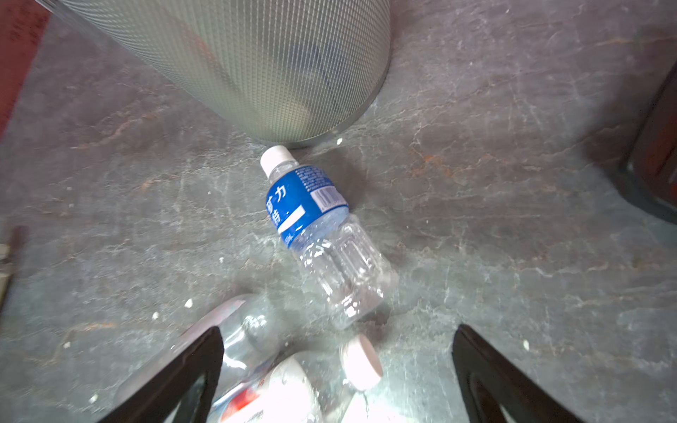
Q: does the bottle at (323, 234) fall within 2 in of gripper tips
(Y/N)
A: N
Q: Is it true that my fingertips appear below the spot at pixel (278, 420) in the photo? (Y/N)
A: N
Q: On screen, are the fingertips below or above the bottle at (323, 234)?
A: below
